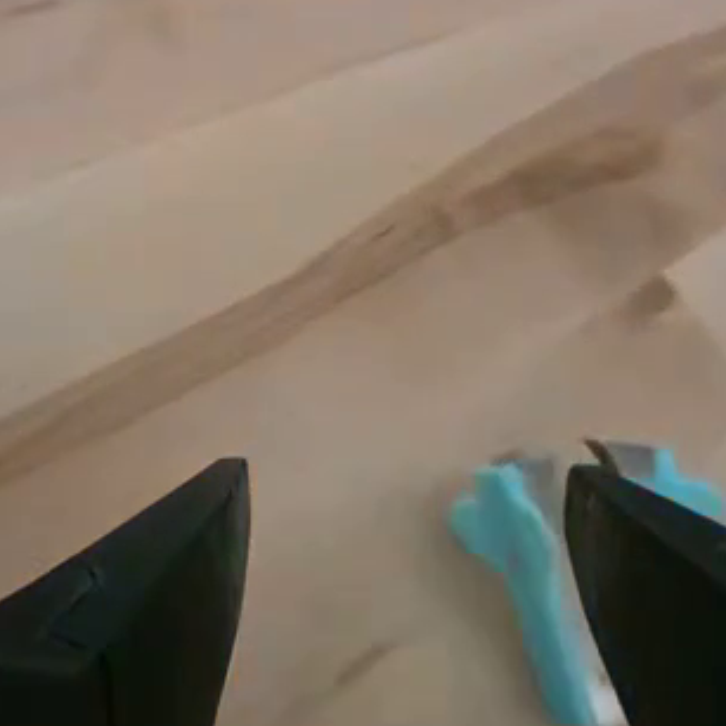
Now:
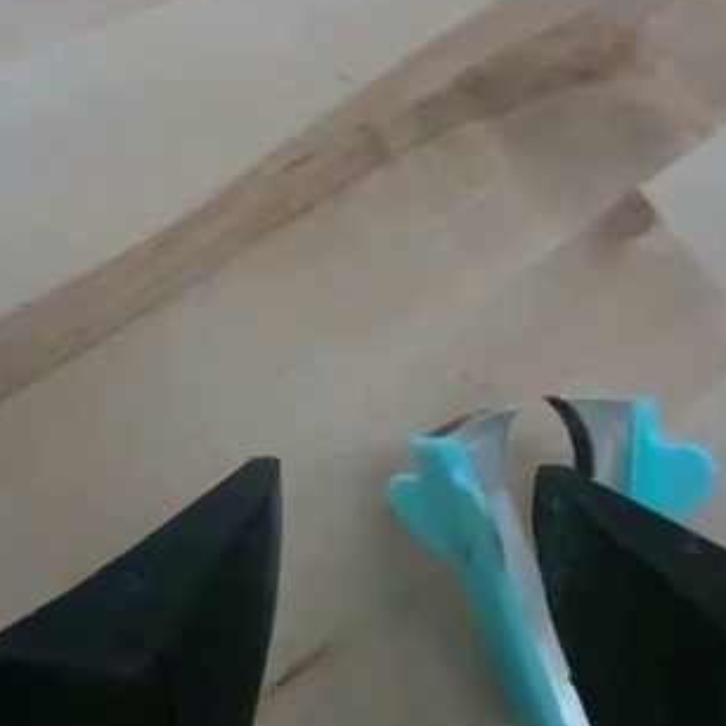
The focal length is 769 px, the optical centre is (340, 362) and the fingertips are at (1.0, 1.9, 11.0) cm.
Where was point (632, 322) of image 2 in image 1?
[655, 384]
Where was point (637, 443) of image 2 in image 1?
[659, 481]
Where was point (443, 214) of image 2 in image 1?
[499, 284]
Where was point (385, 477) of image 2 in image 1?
[448, 502]
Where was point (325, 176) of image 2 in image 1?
[403, 246]
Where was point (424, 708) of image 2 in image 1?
[468, 702]
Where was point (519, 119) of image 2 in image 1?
[563, 208]
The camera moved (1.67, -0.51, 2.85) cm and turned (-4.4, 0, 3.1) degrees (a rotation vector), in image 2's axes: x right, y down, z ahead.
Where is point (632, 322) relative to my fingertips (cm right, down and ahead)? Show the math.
Same point in image 1: (655, 384)
Lens distortion: small
Corrected for the turn = (655, 384) rotated by (4.4, 0, -3.1) degrees = (655, 308)
Shift in x = 655 - 632 = 23 px
Pixels from centre = 655 - 340 = 315 px
Depth = (focal length × move right - pixels from centre × move ahead) / shift = (769 × 1.67 - 315 × 2.85) / 23 = (1284.23 - 897.75) / 23 = 386.48 / 23 = 16.8 cm
Right of the camera = (x - centre x) × depth / focal length = (632 - 340) × 16.8 / 769 = 6.4 cm
Down from the camera = (y - centre y) × depth / focal length = (322 - 362) × 16.8 / 769 = -0.9 cm
From the fingertips = (right, down, depth) - fingertips = (6.4, -0.9, 16.8) - (1.0, 1.9, 11.0) = (5.4, -2.8, 5.8) cm
Between the fingers? no
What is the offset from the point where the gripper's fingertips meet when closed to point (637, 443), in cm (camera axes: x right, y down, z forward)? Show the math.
Same point in image 1: (659, 481)
Lens distortion: small
Corrected for the turn = (659, 481) rotated by (4.4, 0, -3.1) degrees = (661, 404)
Shift in y = 404 - 443 = -39 px
Pixels from centre = 404 - 362 = 42 px
Depth = (focal length × move down - pixels from centre × move ahead) / shift = (769 × (-0.51) - 42 × 2.85) / (-39) = (-392.19 - 119.7) / (-39) = -511.89 / (-39) = 13.1 cm
Right of the camera = (x - centre x) × depth / focal length = (637 - 340) × 13.1 / 769 = 5.1 cm
Down from the camera = (y - centre y) × depth / focal length = (443 - 362) × 13.1 / 769 = 1.4 cm
From the fingertips = (right, down, depth) - fingertips = (5.1, 1.4, 13.1) - (1.0, 1.9, 11.0) = (4.1, -0.5, 2.1) cm
Between the fingers? no
